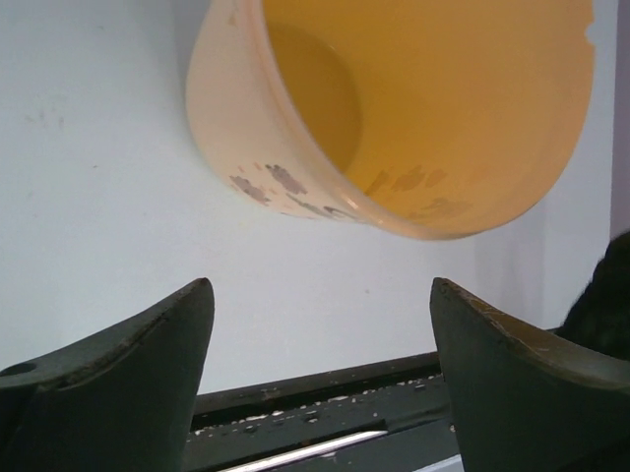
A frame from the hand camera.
Q: Assess if the spot at (x=152, y=377) is at a larger distance from the camera than the spot at (x=422, y=41). Reply YES or NO.
A: NO
Q: Assess if the spot at (x=100, y=115) is at a larger distance from the camera than the spot at (x=534, y=449). Reply YES or NO.
A: YES
Q: Assess if the spot at (x=254, y=342) is at a larger distance from the camera than the spot at (x=554, y=250). Reply YES or NO.
A: NO
Q: how far is the spot at (x=152, y=377) from the spot at (x=534, y=449) in real life
In centimetres, please. Tell me briefly.
A: Roughly 8.1 cm.
